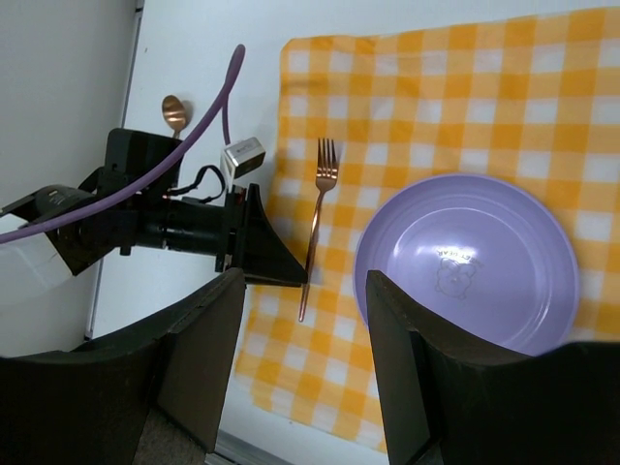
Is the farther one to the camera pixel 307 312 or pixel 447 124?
pixel 307 312

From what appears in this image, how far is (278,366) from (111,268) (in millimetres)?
371

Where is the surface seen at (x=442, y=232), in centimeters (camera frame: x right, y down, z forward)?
(12.4, 0.2, 38.1)

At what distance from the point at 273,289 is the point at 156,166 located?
20.3 cm

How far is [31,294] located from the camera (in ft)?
0.998

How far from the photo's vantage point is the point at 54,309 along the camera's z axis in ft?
2.118

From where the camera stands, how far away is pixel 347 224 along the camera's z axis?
1.417 ft

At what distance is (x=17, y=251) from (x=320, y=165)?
300 mm

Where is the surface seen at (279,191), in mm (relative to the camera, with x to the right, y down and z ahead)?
(-49, -48, 476)

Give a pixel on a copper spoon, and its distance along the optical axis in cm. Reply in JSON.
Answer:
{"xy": [174, 111], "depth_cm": 56.7}

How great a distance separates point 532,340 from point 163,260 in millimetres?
493

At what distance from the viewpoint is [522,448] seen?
0.043m

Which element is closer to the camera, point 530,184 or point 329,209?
point 530,184

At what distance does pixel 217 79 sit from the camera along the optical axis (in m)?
0.554

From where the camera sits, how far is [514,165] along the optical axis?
357mm

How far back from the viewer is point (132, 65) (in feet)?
2.214

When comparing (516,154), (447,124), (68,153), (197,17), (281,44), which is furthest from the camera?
(68,153)

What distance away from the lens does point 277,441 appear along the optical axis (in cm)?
45.6
